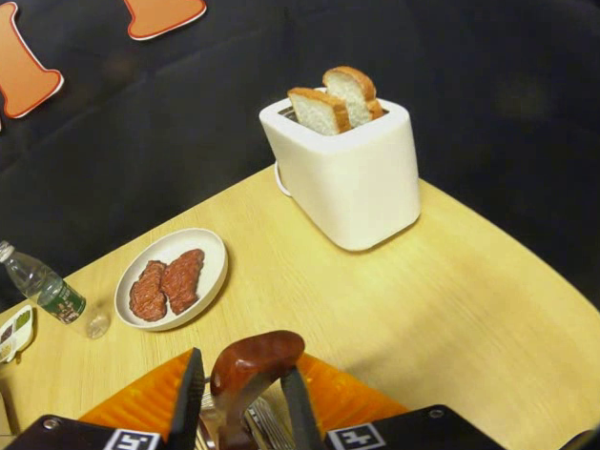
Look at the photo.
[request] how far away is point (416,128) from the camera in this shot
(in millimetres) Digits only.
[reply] 742
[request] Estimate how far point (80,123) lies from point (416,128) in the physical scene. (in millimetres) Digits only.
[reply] 803
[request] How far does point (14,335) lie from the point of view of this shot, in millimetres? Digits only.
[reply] 419
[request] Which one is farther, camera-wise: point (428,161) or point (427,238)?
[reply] point (428,161)
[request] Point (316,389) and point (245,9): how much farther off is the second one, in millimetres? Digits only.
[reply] 361
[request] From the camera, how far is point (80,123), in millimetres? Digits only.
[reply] 462
